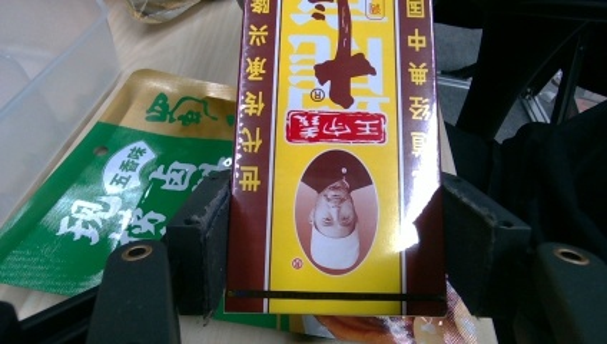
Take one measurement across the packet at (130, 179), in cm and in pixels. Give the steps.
True size ≈ 16.2 cm
Opposite edges: (38, 289), (212, 84)
Size in pixels = √((212 - 38)² + (289 - 84)²) = 269 px
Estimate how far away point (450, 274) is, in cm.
7.9
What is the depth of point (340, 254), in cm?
7.8
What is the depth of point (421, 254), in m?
0.078
